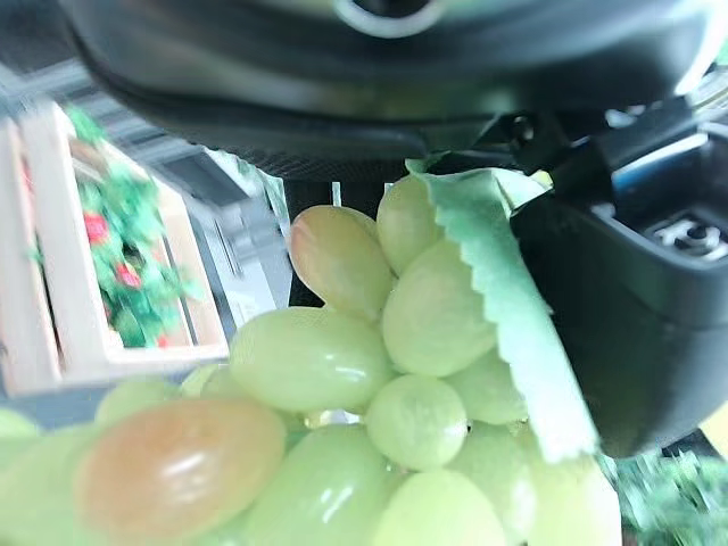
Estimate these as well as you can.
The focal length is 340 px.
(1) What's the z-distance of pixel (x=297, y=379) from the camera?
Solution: 6.9 cm
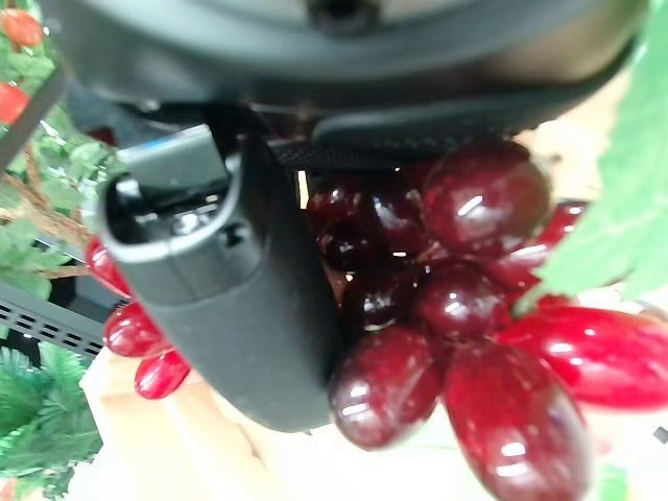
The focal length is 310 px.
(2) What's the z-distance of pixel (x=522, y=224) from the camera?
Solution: 6.9 cm
